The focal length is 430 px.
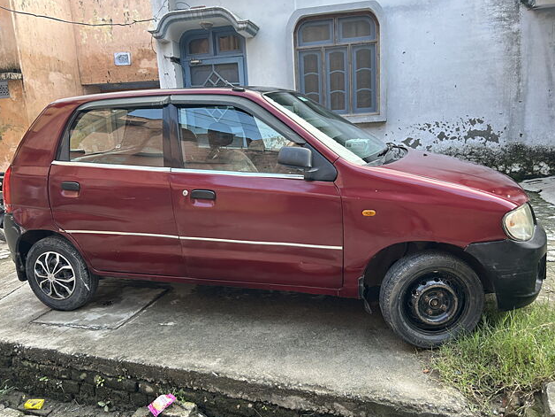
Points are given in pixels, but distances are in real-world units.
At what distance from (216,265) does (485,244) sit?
5.97 feet

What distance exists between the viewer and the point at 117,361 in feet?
9.59

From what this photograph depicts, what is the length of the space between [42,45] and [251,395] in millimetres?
12701

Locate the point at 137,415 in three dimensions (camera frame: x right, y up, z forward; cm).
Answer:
(-90, -133, 273)

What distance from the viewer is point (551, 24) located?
7.11m

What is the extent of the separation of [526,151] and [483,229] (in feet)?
20.1

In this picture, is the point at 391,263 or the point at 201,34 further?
the point at 201,34

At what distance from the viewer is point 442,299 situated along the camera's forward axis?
276 centimetres

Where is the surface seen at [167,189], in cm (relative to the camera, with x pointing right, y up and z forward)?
(-81, 14, 313)

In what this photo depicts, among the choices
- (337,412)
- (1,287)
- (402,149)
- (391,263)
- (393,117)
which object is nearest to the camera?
(337,412)

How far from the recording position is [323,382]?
100 inches

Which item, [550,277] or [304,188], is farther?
[550,277]

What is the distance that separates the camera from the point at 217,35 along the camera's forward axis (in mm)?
8486

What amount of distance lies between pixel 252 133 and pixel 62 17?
41.0 feet

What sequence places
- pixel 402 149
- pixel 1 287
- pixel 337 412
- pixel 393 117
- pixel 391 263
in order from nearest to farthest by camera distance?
1. pixel 337 412
2. pixel 391 263
3. pixel 402 149
4. pixel 1 287
5. pixel 393 117

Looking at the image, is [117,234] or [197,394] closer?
[197,394]

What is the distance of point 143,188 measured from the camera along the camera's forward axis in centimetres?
319

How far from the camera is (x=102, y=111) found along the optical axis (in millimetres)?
3513

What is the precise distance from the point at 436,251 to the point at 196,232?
1.66 m

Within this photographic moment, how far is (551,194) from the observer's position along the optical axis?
6.64m

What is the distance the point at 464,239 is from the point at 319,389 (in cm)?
125

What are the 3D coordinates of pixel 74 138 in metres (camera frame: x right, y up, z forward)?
(-1.68, 0.58, 3.53)

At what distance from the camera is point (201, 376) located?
107 inches
